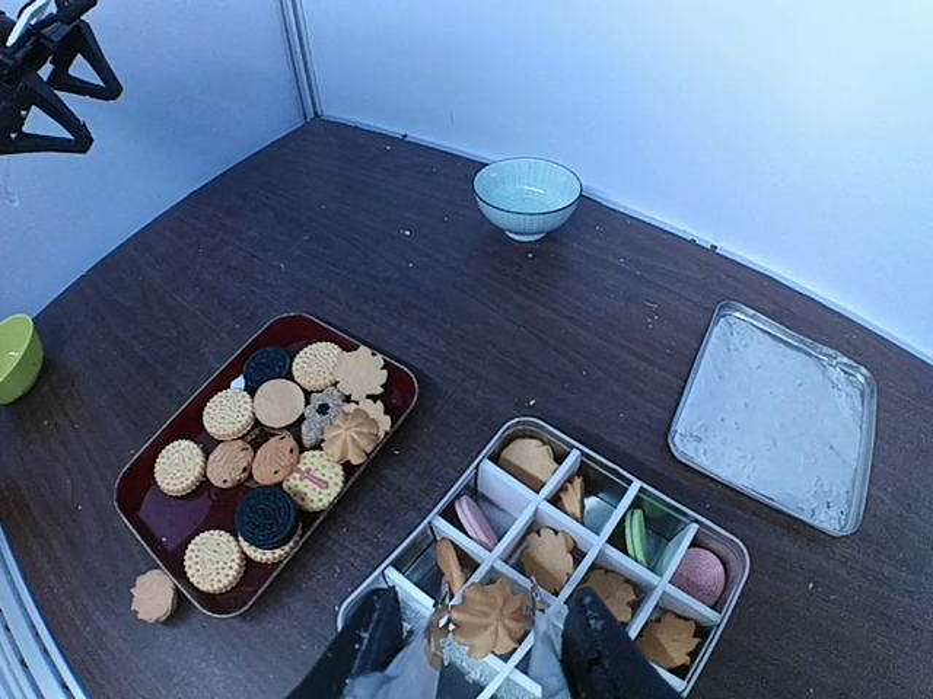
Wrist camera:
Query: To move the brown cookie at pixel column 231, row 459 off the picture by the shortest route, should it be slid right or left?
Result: left
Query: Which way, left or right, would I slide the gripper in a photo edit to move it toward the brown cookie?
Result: left
